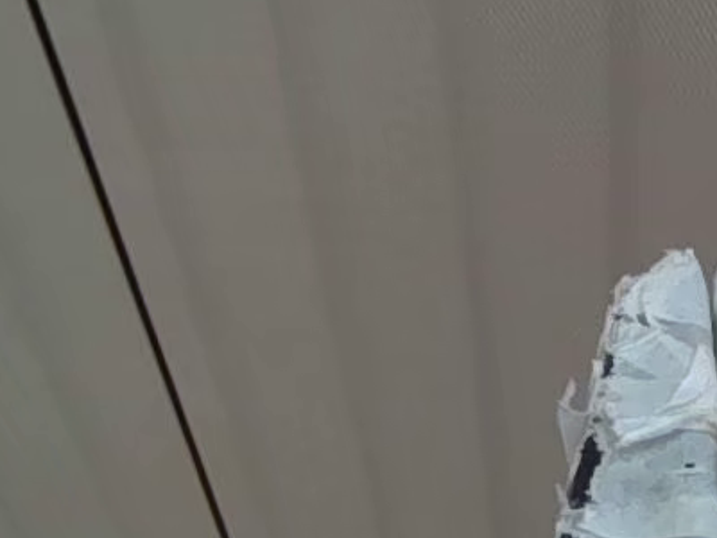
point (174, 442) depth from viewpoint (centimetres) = 43.2
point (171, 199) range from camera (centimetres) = 36.1
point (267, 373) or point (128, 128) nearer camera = point (128, 128)
